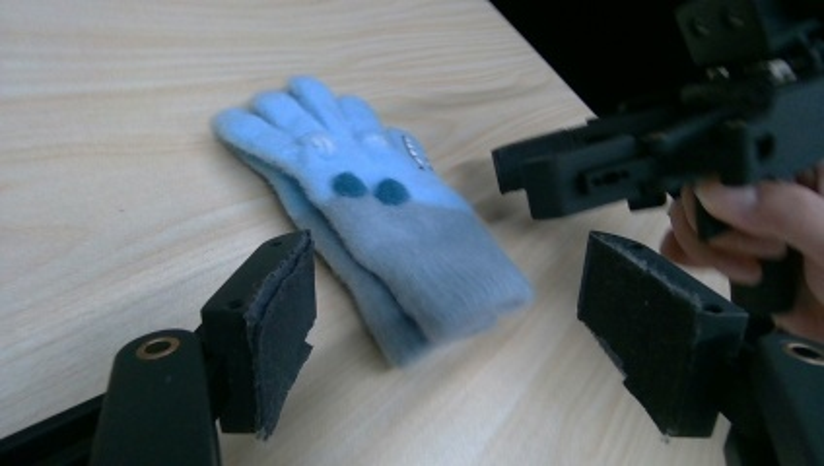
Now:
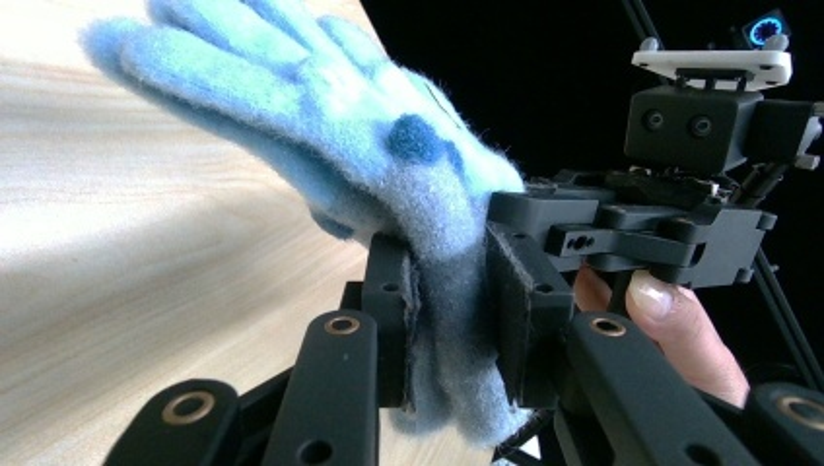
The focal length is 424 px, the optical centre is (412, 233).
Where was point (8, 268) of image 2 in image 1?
[48, 222]
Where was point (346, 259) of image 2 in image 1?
hidden
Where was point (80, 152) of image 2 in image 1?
[128, 108]
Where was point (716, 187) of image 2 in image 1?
moved
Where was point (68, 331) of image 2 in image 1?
[114, 284]
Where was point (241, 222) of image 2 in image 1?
hidden
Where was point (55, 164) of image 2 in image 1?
[101, 120]
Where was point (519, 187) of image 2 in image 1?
moved
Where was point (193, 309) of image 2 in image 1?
hidden
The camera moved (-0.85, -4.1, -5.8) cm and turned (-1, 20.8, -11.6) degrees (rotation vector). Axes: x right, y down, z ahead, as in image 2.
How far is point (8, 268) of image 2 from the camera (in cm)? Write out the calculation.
Match in image 1: (48, 222)
Lens distortion: small
With the camera's turn undone = (48, 222) rotated by (1, -20.8, 11.6) degrees = (-348, 69)
Disparity in x = -348 − 8 = -356 px
Pixels from centre = -348 − 412 = -760 px
Depth = (focal length × move right − pixels from centre × move ahead) / disparity = (424 × (-0.85) − (-760) × (-5.8)) / (-356) = (-360.4 − 4408) / (-356) = -4768.4 / (-356) = 13.4 cm
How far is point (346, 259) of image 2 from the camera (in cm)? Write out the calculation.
Match in image 1: hidden, so can't triangulate
Depth ≈ 27.5 cm
